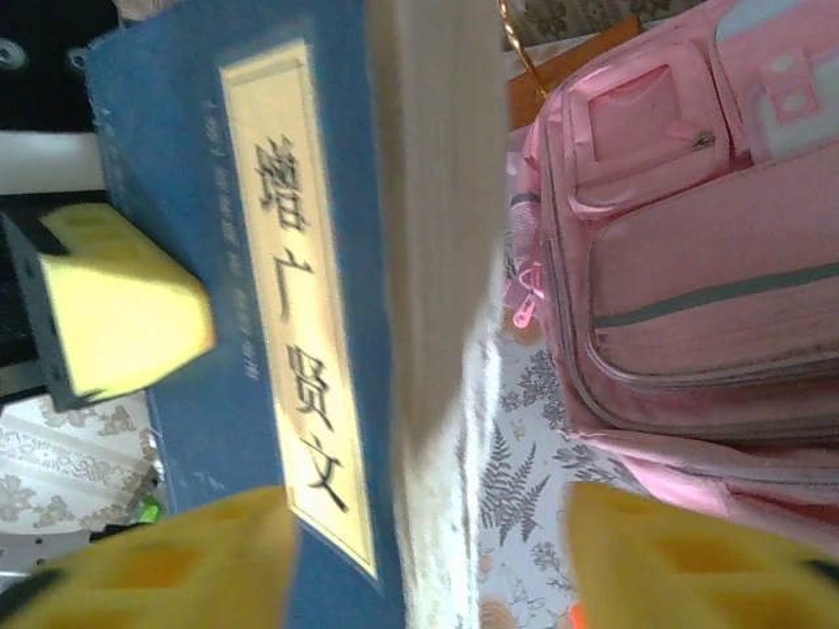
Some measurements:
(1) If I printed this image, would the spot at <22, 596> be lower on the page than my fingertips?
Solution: Yes.
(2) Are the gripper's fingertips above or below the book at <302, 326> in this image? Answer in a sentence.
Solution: In the image, the gripper's fingertips are below the book at <302, 326>.
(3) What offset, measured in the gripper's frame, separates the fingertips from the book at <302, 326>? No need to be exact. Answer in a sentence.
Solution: To bring the fingertips to the book at <302, 326>, the gripper must move 23 mm to the left, 30 mm up and 15 mm forward.
